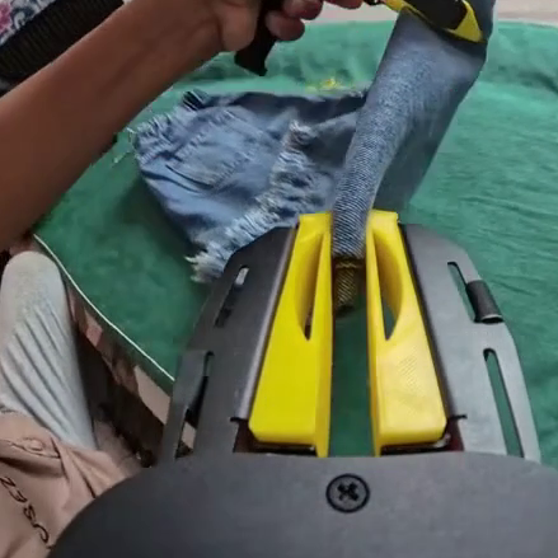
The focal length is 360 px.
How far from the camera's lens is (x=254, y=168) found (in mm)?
719

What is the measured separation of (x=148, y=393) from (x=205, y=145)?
1.805 ft

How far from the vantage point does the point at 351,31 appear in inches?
34.59

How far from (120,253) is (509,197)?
822mm

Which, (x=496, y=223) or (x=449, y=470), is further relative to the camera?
(x=496, y=223)

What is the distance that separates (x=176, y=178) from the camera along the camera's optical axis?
796mm

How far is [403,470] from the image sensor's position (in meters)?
0.052

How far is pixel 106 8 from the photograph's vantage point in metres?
1.511

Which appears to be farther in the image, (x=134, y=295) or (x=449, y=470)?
(x=134, y=295)

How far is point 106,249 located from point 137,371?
346 millimetres

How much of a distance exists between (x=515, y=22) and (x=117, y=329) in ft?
3.884

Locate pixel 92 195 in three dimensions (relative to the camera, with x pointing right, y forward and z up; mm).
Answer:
(-607, 1069, 242)

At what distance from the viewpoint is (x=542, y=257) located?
40.6cm

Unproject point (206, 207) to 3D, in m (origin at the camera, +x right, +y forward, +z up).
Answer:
(-0.148, 0.708, 0.138)

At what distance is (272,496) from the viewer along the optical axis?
0.053 meters

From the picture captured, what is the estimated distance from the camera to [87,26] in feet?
4.889

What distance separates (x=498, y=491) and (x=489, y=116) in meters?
0.705

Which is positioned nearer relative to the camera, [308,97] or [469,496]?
[469,496]

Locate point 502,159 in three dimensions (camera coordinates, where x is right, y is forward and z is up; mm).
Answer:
(372, 497, 196)

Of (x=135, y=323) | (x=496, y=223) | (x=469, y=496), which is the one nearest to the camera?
(x=469, y=496)

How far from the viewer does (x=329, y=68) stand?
0.852 m

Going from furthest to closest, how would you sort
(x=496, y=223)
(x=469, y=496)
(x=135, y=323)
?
(x=135, y=323) > (x=496, y=223) > (x=469, y=496)

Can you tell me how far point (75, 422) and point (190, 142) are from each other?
2.347 ft
